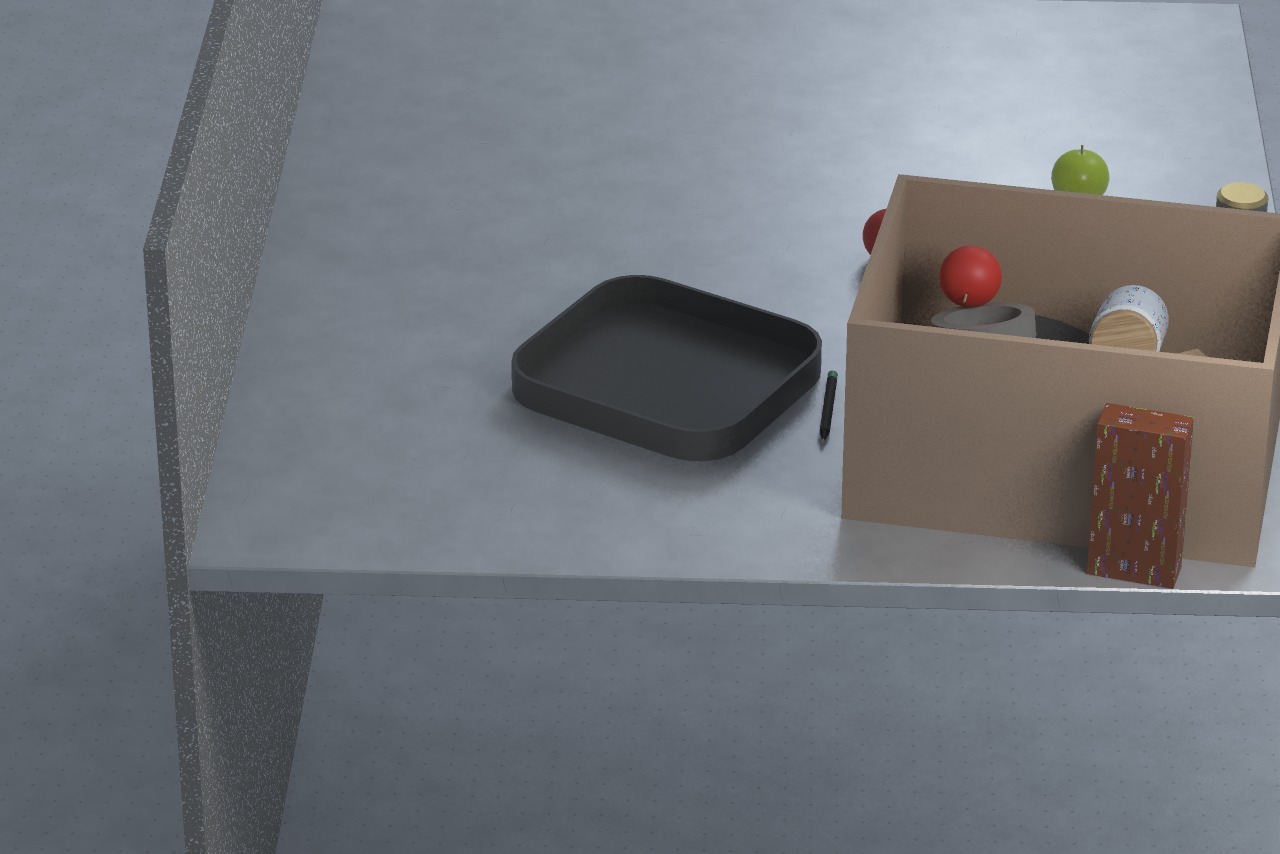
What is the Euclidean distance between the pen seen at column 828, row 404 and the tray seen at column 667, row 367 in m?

0.18 m

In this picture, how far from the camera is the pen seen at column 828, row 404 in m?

4.26 m

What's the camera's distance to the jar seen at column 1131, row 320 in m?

4.02 m

